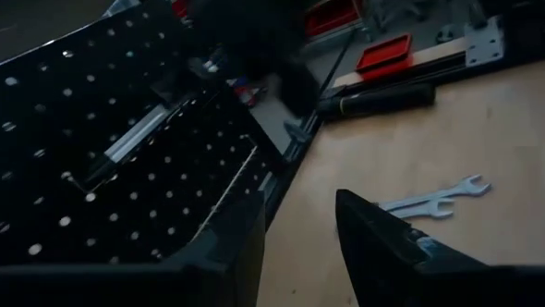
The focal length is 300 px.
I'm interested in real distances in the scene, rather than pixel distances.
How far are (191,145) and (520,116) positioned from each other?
1.453 feet

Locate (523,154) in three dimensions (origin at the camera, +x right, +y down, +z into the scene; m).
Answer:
(0.289, 0.002, 0.336)

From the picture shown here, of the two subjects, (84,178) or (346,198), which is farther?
(84,178)

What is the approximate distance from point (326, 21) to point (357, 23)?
0.334 meters

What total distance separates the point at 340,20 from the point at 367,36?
343mm

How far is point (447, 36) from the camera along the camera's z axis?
87.17 inches

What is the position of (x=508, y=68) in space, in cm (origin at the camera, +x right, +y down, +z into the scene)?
(37.6, -13.5, 46.4)

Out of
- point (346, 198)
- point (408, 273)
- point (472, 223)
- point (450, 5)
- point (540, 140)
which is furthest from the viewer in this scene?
point (450, 5)

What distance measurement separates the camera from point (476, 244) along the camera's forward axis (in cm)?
29.0

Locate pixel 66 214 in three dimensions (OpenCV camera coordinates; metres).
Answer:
(-0.204, 0.061, 0.297)

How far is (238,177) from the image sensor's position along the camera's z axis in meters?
0.475

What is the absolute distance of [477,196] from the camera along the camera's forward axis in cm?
32.7

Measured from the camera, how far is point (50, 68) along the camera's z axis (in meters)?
0.313

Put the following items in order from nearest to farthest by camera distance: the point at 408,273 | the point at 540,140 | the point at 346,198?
the point at 408,273 → the point at 346,198 → the point at 540,140

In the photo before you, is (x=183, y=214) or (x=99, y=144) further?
(x=183, y=214)

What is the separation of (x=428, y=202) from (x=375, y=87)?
34.1 cm

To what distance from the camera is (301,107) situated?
252 mm

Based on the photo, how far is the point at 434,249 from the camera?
64 mm

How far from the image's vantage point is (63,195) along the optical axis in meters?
0.298

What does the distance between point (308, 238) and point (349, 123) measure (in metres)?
0.272

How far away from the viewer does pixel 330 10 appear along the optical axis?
326.9 centimetres

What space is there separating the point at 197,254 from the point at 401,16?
3717mm

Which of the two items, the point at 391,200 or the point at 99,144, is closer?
the point at 99,144
